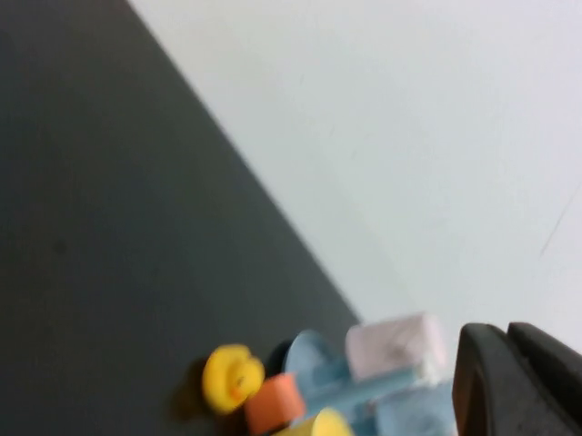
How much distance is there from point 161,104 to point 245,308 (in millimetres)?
236

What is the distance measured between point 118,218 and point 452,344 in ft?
2.164

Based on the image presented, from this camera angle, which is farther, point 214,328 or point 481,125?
point 481,125

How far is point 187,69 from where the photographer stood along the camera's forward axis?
0.679 metres

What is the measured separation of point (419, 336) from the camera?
1.846ft

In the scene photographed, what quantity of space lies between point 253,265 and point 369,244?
0.250 metres

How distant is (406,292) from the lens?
86.1cm

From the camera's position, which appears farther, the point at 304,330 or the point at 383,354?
the point at 304,330

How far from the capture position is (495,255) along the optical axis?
0.803 meters

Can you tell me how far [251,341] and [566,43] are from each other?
475 mm

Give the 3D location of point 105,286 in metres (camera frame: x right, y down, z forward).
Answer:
(-0.134, 0.045, 0.397)

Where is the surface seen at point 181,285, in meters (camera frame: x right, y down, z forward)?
(-0.097, 0.054, 0.480)

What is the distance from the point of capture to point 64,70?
0.466 m

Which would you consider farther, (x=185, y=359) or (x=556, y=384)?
(x=185, y=359)

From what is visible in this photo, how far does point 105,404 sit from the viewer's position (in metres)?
0.350

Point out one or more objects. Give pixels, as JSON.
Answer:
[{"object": "cup", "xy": [320, 425]}]

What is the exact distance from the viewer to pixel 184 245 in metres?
0.511

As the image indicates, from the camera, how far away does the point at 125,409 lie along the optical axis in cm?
36.4
